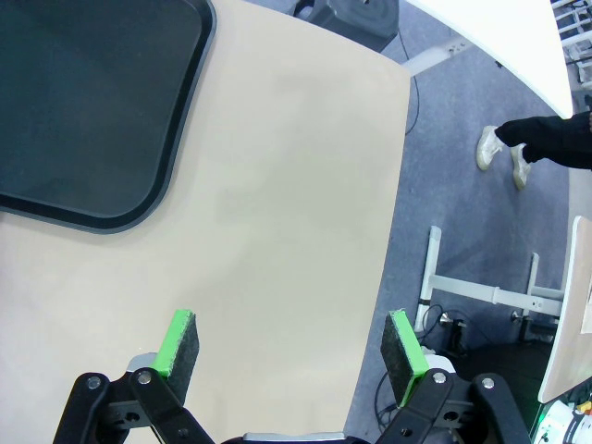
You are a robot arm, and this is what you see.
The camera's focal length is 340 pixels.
Q: How far away from the viewer does the surface at x=455, y=173 sit?
[A] 79.8 centimetres [B] 144.5 centimetres [C] 261.7 centimetres [D] 44.1 centimetres
A: [B] 144.5 centimetres
Q: How distant is the surface at x=350, y=88 from the surface at x=401, y=277?
[A] 52.1 centimetres [B] 113.9 centimetres [C] 23.9 centimetres
A: [B] 113.9 centimetres
Q: Tell me the distance between the camera and the surface at x=350, y=88.
[A] 35.3 centimetres [B] 60.9 centimetres [C] 181.2 centimetres [D] 105.1 centimetres
A: [A] 35.3 centimetres
Q: Give an estimate of the distance between the surface at x=344, y=158 and the surface at x=455, y=173.
[A] 90.1 centimetres [B] 62.0 centimetres [C] 190.6 centimetres [D] 131.1 centimetres
A: [D] 131.1 centimetres
Q: Tell me how far into the scene the surface at x=401, y=277 sits, measured from the camera.
[A] 39.1 centimetres [B] 59.3 centimetres [C] 136.2 centimetres [D] 89.9 centimetres
A: [C] 136.2 centimetres
